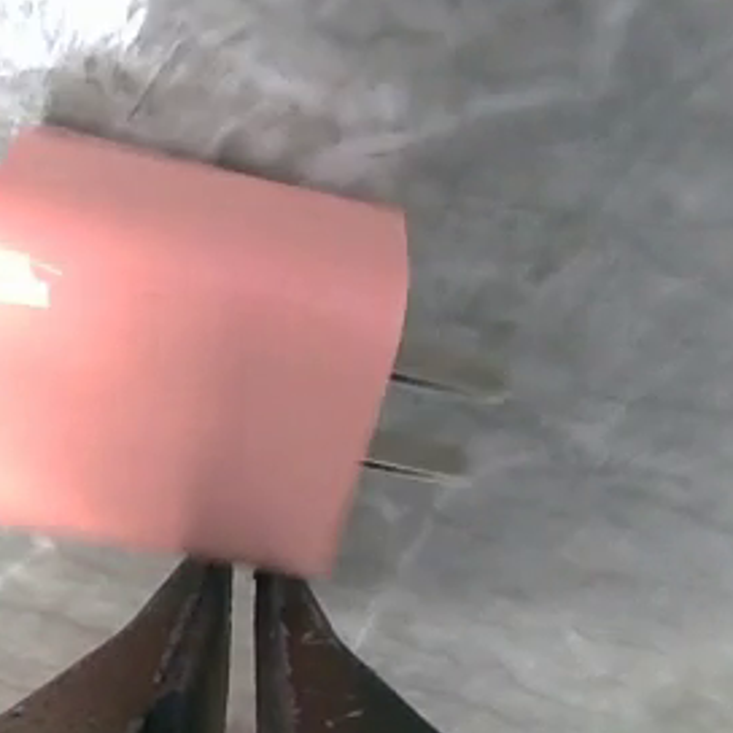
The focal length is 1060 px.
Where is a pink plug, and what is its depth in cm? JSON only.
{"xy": [181, 346], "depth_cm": 10.2}
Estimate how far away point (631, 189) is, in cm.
11.9
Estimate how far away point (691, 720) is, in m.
0.18
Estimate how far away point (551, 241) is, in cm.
12.3
